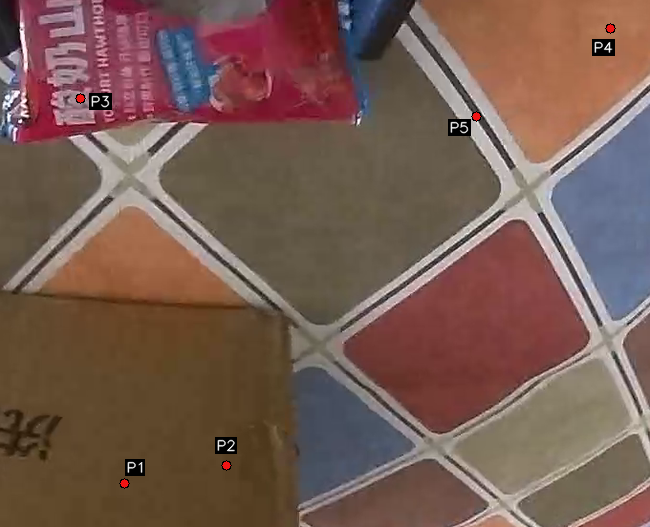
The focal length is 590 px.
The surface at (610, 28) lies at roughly 12.8 centimetres from the camera.
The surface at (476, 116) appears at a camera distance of 13.8 centimetres.
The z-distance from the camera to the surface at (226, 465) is 11.4 centimetres.
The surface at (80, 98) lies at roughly 9.4 centimetres from the camera.
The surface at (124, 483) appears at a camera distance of 10.6 centimetres.
